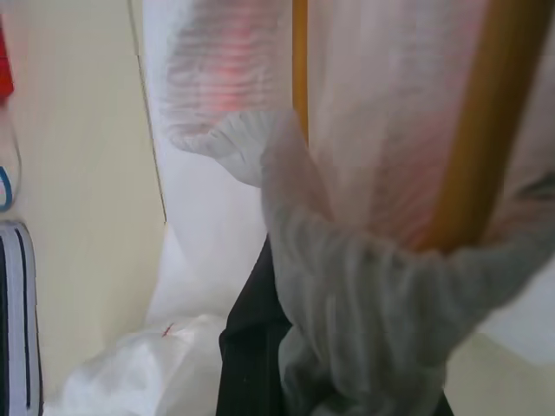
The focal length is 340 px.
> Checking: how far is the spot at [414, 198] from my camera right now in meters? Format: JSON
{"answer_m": 0.117}
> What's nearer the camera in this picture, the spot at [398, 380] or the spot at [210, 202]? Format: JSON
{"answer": "spot at [398, 380]"}
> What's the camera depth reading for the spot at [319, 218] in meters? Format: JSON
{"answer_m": 0.074}
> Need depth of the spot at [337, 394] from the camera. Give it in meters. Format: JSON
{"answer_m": 0.066}
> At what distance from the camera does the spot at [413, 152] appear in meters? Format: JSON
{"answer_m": 0.122}
